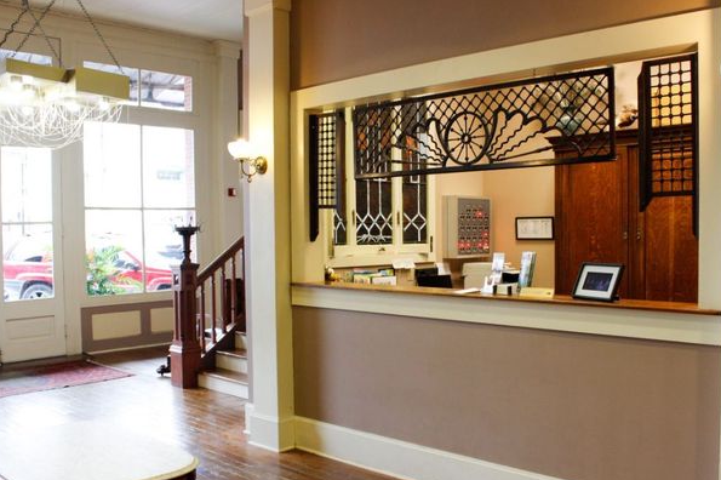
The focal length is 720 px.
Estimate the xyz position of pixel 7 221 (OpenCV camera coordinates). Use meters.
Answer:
(-3.62, -0.19, 7.49)

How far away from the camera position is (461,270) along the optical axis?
6.87 metres

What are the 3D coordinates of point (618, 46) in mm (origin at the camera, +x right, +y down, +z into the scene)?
(1168, -874, 3259)

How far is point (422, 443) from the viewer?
408cm

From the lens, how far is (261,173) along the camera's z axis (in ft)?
15.5

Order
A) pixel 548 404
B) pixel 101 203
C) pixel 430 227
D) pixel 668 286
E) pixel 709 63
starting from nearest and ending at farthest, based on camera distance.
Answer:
pixel 709 63
pixel 548 404
pixel 668 286
pixel 430 227
pixel 101 203

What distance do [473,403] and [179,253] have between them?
578 cm

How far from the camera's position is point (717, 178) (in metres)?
2.98

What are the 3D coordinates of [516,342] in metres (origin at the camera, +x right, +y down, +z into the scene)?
(0.80, 0.52, 3.67)

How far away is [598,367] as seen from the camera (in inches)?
132

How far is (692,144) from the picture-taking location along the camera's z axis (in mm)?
3128

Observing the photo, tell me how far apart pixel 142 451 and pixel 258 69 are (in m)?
2.83

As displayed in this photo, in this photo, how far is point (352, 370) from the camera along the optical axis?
14.6 ft

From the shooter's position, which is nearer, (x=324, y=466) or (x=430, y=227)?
(x=324, y=466)

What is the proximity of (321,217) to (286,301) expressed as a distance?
0.61 m

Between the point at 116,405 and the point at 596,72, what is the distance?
14.7 ft

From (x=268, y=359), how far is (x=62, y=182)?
14.0 ft

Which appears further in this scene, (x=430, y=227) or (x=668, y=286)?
(x=430, y=227)

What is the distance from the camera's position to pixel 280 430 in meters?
4.66

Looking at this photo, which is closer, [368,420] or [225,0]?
[368,420]

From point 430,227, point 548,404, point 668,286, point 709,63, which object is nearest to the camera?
point 709,63

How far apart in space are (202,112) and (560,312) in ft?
21.3

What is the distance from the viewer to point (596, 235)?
225 inches
